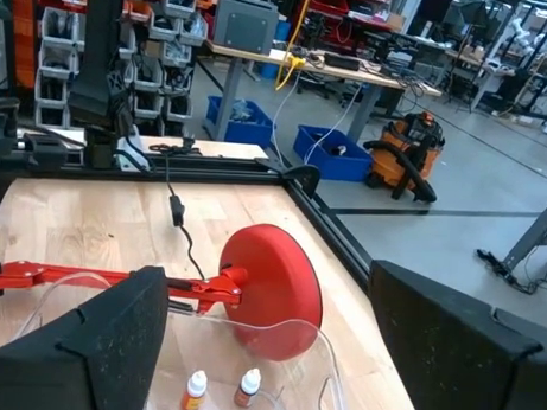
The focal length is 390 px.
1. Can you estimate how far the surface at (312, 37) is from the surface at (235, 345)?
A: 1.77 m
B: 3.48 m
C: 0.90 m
B: 3.48 m
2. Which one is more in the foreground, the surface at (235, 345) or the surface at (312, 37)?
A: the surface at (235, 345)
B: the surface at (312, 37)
A: the surface at (235, 345)
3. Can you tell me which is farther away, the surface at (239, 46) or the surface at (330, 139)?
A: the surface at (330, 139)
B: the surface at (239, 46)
A: the surface at (330, 139)
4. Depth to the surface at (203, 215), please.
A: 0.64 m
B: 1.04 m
A: 0.64 m
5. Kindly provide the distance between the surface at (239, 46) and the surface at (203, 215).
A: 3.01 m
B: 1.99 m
B: 1.99 m
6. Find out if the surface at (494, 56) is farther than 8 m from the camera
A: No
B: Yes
A: No
